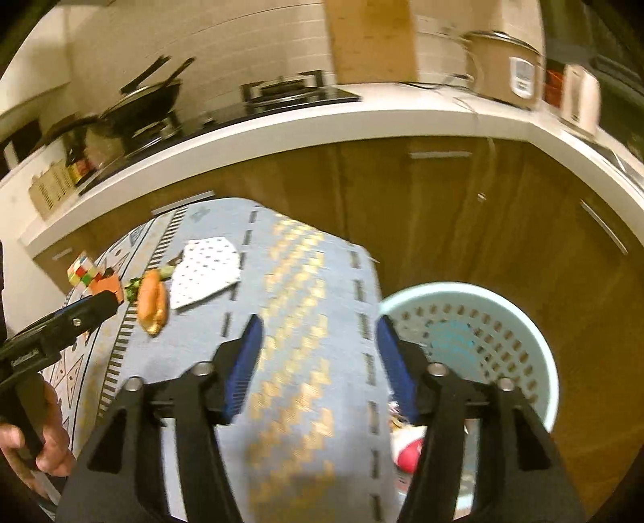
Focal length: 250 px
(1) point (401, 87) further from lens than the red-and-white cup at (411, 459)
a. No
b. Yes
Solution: b
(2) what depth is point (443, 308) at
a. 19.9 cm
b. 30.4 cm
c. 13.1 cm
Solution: b
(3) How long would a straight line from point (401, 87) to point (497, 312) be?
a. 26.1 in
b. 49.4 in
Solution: a
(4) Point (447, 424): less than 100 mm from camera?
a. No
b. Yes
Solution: b
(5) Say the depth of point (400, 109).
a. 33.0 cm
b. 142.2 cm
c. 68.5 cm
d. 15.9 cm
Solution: a
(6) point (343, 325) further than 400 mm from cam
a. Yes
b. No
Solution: b
